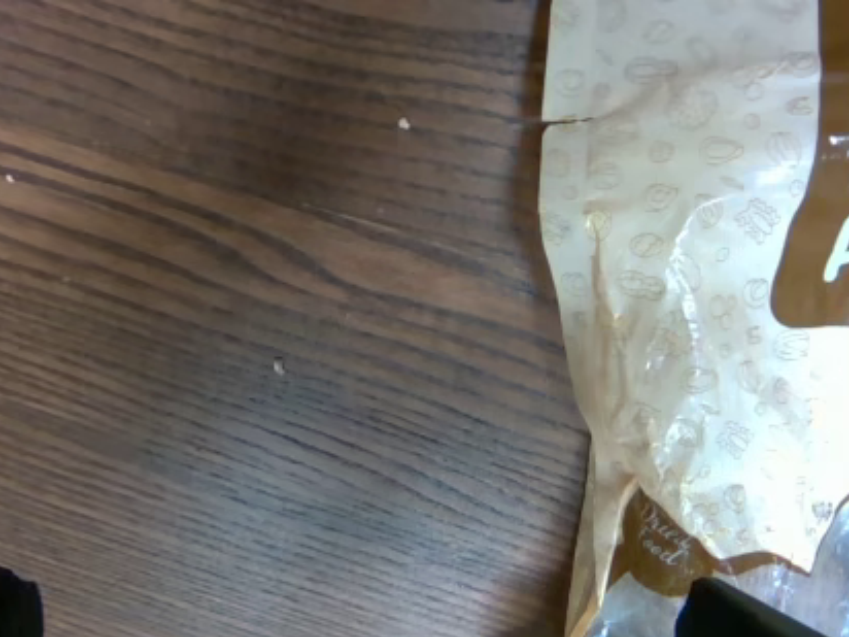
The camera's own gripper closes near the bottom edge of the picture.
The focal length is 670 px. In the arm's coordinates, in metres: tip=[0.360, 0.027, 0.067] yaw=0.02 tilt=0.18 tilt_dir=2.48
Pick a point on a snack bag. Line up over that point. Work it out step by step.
Snack bag: at (775, 182)
Going straight down, the gripper lands at: (387, 410)
Error right in the picture ≈ 0.066 m
Error up in the picture ≈ 0.058 m
Picture right, in the arm's axes = (cos(yaw), sin(yaw)) = (cos(0.02), sin(0.02)) = (1.000, 0.020)
Picture up, in the arm's axes = (-sin(yaw), cos(yaw)) = (-0.020, 1.000)
Move = error right × picture right + error up × picture up = 0.066 × (1.000, 0.020) + 0.058 × (-0.020, 1.000) = (0.065, 0.059) m
Target = tip + move = (0.360, 0.027) + (0.065, 0.059) = (0.425, 0.086) m
Length of the move = √(0.065² + 0.059²) = 0.088 m
Already lined up (within 0.02 m)? 0.088 ≥ 0.02, so no
